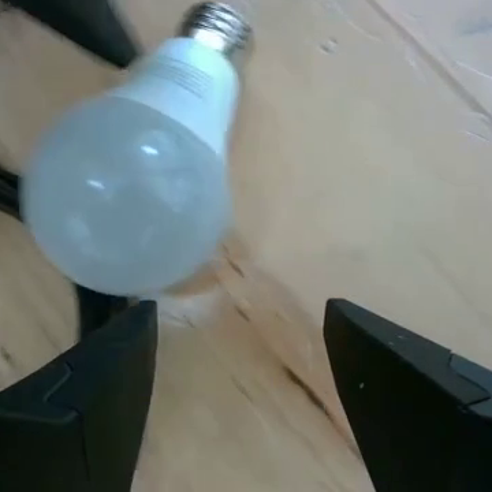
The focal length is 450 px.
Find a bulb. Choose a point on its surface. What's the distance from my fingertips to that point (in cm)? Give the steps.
Where the fingertips would meet: pixel (257, 319), depth ≈ 10.9 cm
Bulb: pixel (126, 197), depth ≈ 10.9 cm
Forward = object depth - fingertip depth = 10.9 - 10.9 = 0.0 cm
Right of the fingertips ≈ -3.2 cm
Down from the fingertips ≈ -3.0 cm
Distance = sqrt(forward^2 + right^2 + down^2) = sqrt(0.0^2 + (-3.2)^2 + (-3.0)^2) = 4.4 cm
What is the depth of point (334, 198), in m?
0.148
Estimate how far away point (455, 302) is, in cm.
13.7
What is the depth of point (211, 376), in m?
0.149
